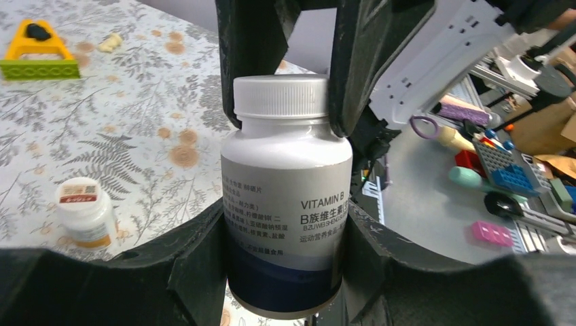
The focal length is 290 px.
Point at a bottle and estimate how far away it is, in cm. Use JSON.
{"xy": [286, 159], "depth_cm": 9.1}
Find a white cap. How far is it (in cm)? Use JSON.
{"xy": [276, 96], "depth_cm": 9.0}
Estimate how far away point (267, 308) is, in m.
0.108
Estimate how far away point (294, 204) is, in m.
0.095
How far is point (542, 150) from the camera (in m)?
2.534
